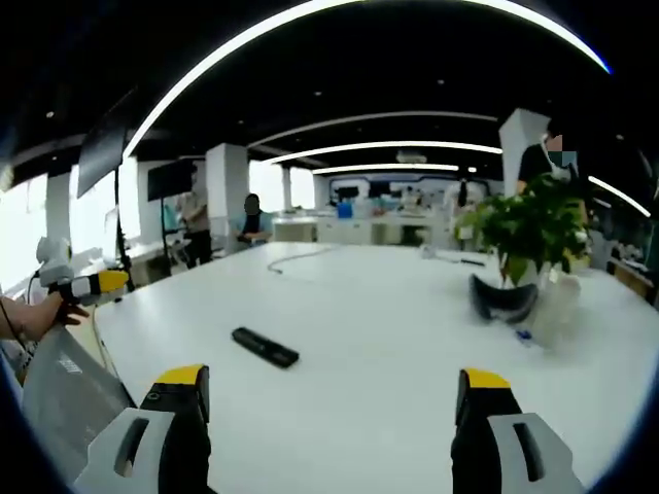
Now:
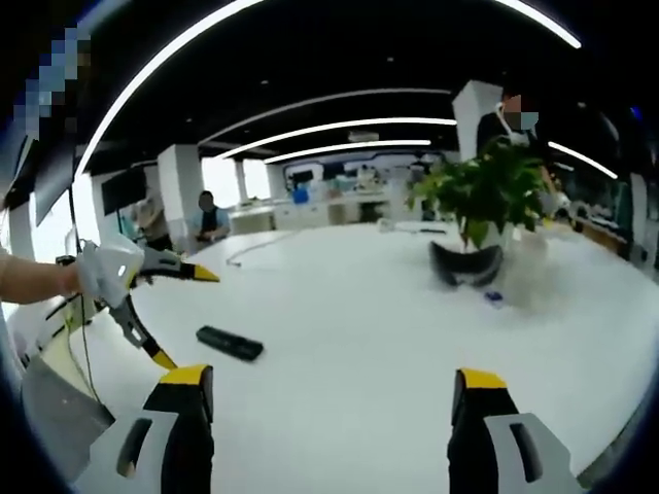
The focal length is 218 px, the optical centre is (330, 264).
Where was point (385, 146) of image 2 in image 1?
[431, 170]
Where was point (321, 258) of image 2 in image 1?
[363, 277]
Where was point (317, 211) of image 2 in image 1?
[360, 228]
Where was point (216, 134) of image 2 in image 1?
[267, 139]
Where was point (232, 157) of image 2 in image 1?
[280, 164]
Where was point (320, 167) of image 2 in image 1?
[367, 184]
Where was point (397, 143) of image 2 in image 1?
[444, 168]
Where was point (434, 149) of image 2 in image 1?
[478, 177]
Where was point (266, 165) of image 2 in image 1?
[313, 175]
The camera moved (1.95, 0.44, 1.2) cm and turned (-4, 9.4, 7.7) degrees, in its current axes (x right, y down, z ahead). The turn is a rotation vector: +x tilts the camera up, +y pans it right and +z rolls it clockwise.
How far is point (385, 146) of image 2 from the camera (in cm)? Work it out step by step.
In image 1: (431, 170)
Lens distortion: too large to triangulate
Depth by eye ≈ 466.6 cm
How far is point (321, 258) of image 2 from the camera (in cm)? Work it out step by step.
In image 1: (363, 277)
Lens distortion: small
Without the rotation = (363, 277) rotated by (4, -9.4, -7.7) degrees = (327, 260)
Parallax in x = 327 − 321 = 6 px, too small to triangulate
Depth by eye ≈ 68.6 cm
